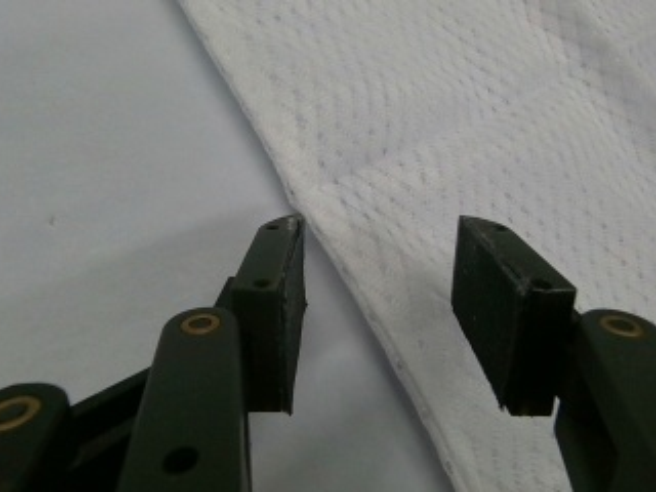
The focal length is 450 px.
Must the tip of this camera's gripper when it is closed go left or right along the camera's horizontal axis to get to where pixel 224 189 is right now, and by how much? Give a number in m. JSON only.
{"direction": "left", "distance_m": 0.040}

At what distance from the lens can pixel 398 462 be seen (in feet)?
0.363

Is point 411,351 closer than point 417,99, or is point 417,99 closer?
point 411,351

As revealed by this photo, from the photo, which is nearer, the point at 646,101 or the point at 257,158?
the point at 257,158

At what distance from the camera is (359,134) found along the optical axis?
0.133 m

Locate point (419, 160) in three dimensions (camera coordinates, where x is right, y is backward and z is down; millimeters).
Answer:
(26, -127, -24)

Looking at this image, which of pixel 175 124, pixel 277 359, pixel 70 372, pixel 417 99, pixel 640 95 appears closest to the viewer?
pixel 277 359

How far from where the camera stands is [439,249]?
11.7cm

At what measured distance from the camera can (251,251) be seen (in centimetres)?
8.4

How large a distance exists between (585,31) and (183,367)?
0.632ft

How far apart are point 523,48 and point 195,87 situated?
0.119 metres

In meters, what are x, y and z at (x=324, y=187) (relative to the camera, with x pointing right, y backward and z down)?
(-0.001, -0.126, -0.016)

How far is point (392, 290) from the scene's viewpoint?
10.9cm

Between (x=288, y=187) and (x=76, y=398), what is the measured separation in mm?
71

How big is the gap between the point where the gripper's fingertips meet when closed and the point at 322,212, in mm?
21

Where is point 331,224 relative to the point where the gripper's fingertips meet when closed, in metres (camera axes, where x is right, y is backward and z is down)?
(-0.011, -0.011, -0.008)

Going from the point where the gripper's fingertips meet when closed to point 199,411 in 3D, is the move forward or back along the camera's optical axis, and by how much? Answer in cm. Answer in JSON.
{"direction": "back", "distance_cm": 5.8}

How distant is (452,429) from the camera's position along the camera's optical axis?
0.100 metres

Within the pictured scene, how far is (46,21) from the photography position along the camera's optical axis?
120 mm

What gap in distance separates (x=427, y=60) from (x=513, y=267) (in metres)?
0.096

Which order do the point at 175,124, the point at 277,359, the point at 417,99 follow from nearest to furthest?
1. the point at 277,359
2. the point at 175,124
3. the point at 417,99

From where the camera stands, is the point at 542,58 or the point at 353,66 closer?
the point at 353,66

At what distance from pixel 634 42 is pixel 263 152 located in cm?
16.9

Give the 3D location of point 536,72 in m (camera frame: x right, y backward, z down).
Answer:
(0.077, -0.161, -0.064)

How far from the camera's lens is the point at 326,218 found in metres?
0.123

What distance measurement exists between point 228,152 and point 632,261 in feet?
0.442

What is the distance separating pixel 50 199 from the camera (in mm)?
107
